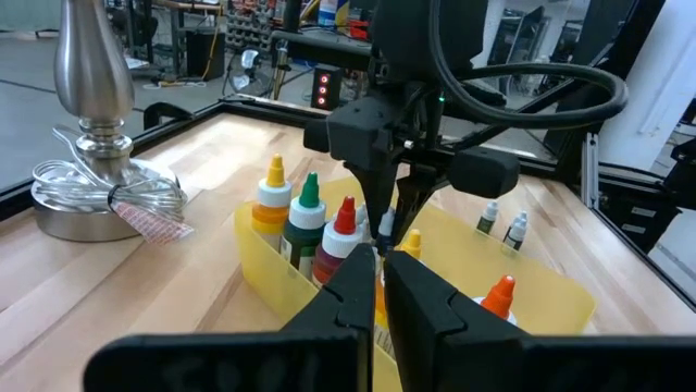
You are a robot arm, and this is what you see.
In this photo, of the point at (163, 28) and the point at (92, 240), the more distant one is the point at (163, 28).
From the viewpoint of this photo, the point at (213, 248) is 408 mm away.
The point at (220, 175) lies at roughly 599 mm from the camera.
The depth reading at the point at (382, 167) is 255 mm.
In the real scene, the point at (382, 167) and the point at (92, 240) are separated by 341 mm, point to point.
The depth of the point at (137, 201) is 356 mm.
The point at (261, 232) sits 318 mm from the camera.
